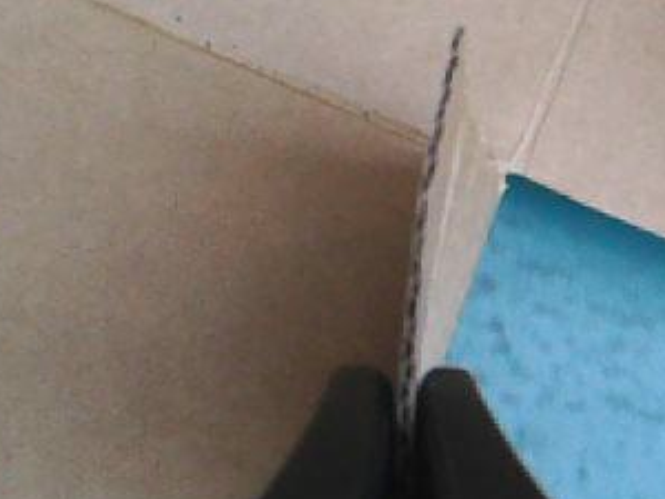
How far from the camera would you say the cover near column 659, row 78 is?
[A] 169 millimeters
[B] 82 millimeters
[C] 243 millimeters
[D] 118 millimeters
C

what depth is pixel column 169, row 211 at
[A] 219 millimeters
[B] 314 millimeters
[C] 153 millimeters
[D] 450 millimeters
A

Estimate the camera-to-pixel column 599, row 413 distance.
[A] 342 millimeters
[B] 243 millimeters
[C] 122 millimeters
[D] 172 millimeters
B

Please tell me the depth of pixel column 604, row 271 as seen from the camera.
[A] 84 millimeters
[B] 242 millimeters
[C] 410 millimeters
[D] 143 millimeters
B

